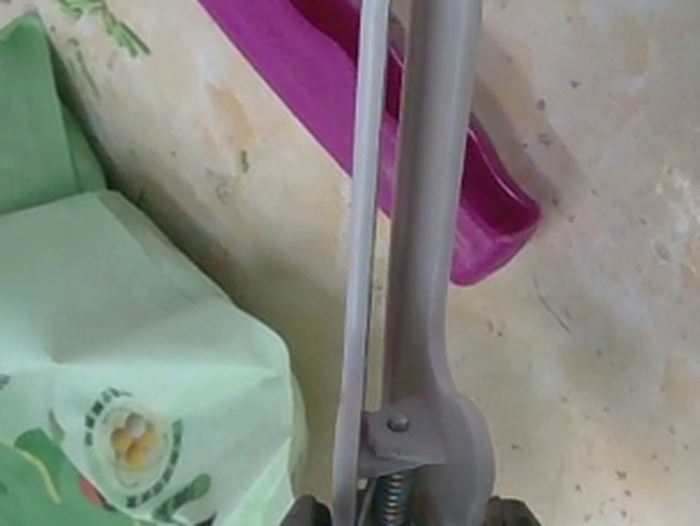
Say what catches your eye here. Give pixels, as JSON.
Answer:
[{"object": "spring clip", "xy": [409, 164]}]

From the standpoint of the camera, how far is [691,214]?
7.87 inches

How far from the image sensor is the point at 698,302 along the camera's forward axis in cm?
20.6

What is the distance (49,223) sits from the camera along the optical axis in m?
0.316

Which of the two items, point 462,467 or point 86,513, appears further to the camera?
point 86,513

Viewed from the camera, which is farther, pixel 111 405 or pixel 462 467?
pixel 111 405

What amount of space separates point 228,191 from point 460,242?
11.1 cm

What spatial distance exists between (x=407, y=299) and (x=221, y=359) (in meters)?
0.143

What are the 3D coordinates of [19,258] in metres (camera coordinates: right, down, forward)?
(-0.097, 0.000, 0.309)

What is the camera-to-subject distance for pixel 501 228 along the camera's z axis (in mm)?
215

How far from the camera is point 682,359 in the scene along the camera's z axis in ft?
0.703

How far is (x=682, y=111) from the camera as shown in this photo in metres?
0.194

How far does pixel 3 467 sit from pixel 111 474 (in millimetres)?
111

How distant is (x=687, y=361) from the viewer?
214 millimetres

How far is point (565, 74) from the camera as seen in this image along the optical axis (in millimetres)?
210

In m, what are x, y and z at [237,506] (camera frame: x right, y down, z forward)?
(-0.030, 0.065, 0.263)

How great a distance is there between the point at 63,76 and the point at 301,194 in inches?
4.43

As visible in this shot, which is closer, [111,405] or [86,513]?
[111,405]
